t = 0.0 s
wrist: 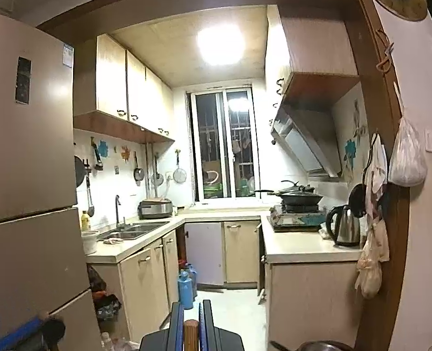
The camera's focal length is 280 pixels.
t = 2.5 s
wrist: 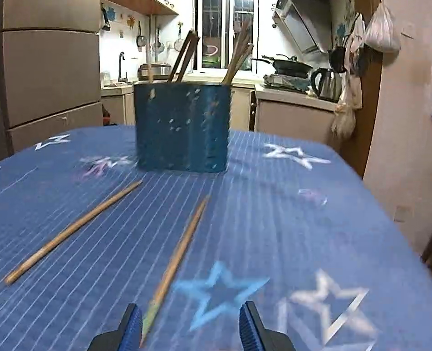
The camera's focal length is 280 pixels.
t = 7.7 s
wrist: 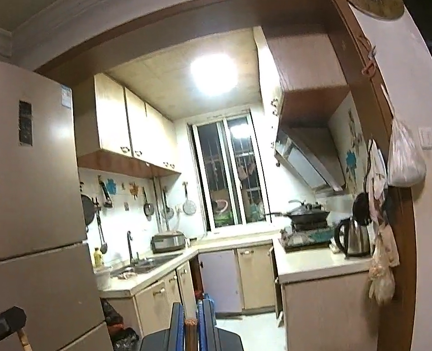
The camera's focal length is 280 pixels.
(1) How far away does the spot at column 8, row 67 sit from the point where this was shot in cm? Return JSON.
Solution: {"result_cm": 76}
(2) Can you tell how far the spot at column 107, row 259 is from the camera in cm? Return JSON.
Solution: {"result_cm": 205}
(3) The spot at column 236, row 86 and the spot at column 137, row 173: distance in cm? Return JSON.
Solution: {"result_cm": 133}
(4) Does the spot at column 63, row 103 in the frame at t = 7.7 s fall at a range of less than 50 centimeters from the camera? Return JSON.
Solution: {"result": false}
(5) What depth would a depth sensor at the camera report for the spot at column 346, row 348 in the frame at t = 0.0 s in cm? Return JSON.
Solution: {"result_cm": 112}
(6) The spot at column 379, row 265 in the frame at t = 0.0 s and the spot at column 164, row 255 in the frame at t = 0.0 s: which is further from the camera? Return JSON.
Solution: {"result": "spot at column 164, row 255 in the frame at t = 0.0 s"}
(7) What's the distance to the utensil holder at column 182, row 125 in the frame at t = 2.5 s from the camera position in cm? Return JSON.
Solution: {"result_cm": 41}
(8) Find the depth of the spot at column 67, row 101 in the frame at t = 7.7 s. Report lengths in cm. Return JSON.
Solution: {"result_cm": 108}
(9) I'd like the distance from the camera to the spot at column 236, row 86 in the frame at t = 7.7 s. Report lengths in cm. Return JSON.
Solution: {"result_cm": 278}
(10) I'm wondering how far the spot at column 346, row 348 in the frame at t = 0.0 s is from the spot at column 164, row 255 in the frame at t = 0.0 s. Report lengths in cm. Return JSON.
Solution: {"result_cm": 150}
